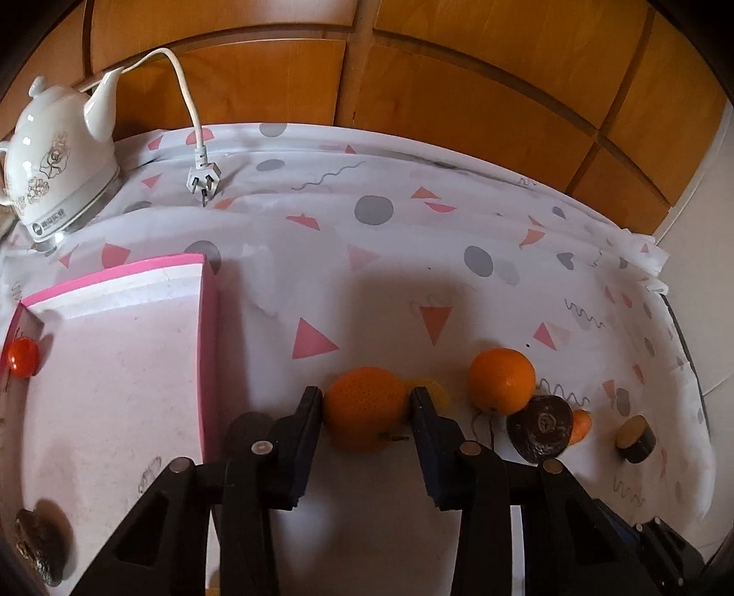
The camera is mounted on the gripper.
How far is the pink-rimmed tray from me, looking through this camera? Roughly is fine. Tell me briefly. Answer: The scene depth at the pink-rimmed tray is 12 centimeters.
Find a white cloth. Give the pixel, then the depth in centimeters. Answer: (x=390, y=284), 19 centimeters
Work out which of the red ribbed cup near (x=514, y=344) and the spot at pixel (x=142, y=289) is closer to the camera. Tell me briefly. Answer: This photo doesn't show any red ribbed cup.
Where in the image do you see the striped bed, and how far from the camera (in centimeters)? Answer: I don't see a striped bed.
